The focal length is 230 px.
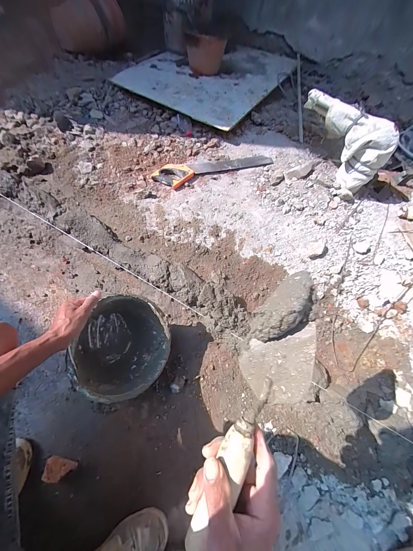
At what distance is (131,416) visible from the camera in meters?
0.647

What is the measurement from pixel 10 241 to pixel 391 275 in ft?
4.599

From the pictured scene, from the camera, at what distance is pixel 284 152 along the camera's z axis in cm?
105.7

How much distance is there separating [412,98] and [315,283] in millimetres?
1433

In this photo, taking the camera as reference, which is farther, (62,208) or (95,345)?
(62,208)

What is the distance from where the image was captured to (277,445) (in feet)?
2.112

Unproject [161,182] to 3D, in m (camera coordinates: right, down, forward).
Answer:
(-0.187, -0.385, 0.943)

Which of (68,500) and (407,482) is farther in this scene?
(407,482)

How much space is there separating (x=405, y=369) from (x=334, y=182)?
0.714 meters

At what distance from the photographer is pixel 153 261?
0.786m

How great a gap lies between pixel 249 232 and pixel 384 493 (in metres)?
0.855

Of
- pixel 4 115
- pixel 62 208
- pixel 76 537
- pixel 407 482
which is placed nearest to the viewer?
pixel 76 537

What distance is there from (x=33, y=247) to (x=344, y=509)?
1257 millimetres

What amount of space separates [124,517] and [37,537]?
0.188m

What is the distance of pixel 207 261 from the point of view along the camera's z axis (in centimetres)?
84.2

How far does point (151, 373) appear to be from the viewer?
0.612 m

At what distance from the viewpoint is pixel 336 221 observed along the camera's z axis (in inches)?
35.53

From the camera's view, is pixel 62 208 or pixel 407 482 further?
pixel 62 208

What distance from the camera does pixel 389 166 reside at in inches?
44.64

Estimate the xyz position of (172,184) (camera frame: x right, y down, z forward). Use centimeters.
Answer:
(-14.2, -37.4, 93.8)

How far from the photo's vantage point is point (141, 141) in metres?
1.037

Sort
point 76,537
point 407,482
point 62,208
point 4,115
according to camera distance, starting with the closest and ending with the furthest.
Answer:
point 76,537 → point 407,482 → point 62,208 → point 4,115

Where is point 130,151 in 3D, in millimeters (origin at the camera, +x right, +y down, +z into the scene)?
(-339, -550, 1007)
